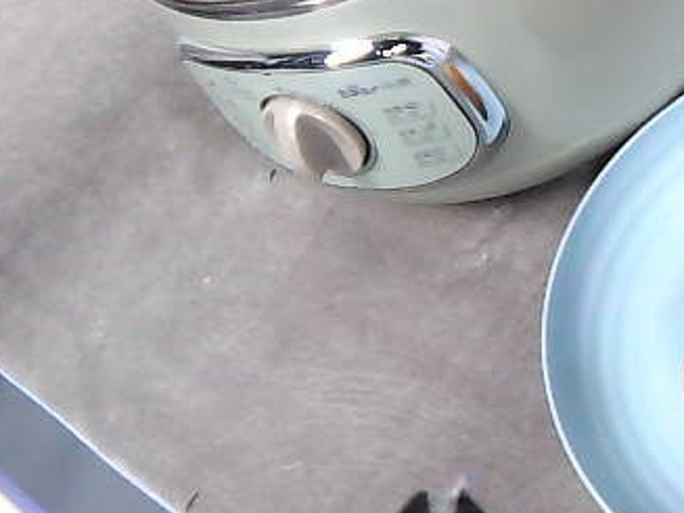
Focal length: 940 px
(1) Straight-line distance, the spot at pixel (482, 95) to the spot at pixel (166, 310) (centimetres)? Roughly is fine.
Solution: 22
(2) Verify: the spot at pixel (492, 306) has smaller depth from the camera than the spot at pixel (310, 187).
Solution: yes
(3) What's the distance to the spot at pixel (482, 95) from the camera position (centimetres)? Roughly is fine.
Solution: 31
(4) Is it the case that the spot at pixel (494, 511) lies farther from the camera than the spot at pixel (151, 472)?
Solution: no
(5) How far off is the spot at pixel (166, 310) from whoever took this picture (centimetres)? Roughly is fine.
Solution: 46
